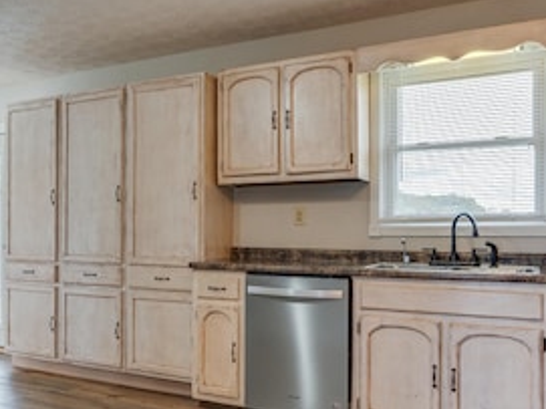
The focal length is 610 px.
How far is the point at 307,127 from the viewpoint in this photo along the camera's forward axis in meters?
3.83

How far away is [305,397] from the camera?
11.3 ft

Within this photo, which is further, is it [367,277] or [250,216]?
[250,216]

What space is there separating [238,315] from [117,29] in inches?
79.9

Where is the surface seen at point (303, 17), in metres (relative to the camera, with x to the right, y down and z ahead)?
(0.16, -1.16, 3.94)

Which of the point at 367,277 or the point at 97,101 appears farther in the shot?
the point at 97,101

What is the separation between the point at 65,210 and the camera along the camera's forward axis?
4385 millimetres

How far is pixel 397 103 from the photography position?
397 centimetres

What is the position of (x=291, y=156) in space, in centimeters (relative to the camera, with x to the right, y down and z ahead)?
(9, -29, 387)

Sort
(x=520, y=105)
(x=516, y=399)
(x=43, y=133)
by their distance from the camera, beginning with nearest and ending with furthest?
(x=516, y=399)
(x=520, y=105)
(x=43, y=133)

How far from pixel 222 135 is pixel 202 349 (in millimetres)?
1393

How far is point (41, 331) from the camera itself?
14.4ft

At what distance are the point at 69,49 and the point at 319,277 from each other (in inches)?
98.0

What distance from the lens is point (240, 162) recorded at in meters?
4.01

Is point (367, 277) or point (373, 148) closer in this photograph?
point (367, 277)

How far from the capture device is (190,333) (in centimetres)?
393

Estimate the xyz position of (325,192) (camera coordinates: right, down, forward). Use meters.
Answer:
(0.31, -0.07, 4.11)

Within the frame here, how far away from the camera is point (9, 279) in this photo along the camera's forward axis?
4.55 m

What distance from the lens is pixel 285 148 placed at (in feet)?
12.8

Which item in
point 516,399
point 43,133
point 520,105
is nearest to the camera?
point 516,399

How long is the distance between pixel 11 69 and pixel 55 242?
60.6 inches

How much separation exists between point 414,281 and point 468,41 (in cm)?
132

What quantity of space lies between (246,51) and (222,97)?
52cm
